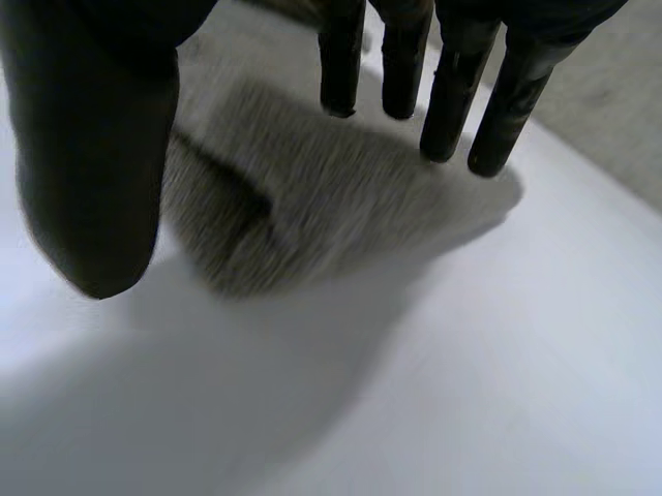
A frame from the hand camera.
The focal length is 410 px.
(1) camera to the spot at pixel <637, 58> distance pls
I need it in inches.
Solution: 20.3
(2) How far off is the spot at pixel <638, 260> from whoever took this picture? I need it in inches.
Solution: 17.1
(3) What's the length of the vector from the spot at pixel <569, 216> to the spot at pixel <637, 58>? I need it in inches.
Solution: 10.2
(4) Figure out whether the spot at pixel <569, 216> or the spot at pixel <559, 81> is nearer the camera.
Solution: spot at pixel <569, 216>
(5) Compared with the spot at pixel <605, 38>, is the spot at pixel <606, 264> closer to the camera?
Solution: Yep.
